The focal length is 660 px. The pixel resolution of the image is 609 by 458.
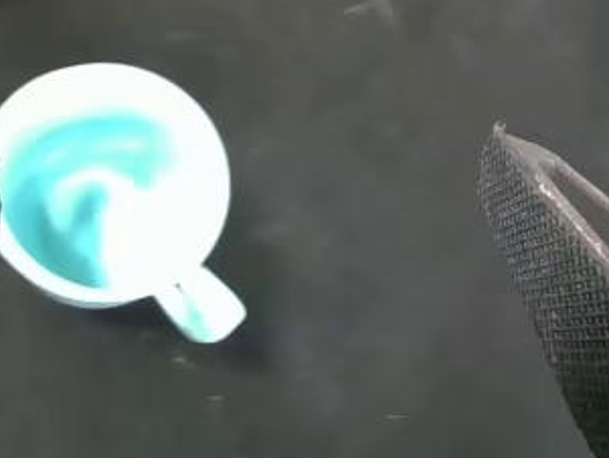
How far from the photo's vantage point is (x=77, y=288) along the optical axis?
0.663 ft

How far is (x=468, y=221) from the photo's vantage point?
354 mm

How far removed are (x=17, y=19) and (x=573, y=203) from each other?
0.273m

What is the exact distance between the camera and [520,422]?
34.2 centimetres

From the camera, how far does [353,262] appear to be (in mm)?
327

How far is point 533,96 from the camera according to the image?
383mm

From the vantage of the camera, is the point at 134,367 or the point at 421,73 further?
the point at 421,73

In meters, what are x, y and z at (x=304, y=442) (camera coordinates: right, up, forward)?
(-0.001, -0.095, 0.302)

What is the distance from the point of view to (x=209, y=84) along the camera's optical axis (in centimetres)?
31.9

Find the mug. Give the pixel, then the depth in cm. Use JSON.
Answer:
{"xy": [108, 209], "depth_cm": 28.8}

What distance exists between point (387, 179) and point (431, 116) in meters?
0.046

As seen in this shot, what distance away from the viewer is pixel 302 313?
31.3 cm

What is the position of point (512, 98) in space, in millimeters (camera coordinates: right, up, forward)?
(112, 72, 379)

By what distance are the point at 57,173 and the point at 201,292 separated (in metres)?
0.085

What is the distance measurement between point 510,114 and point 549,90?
31mm

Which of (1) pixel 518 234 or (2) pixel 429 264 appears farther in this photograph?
(2) pixel 429 264

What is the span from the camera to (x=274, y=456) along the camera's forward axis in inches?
11.65

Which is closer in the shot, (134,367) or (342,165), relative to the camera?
(134,367)
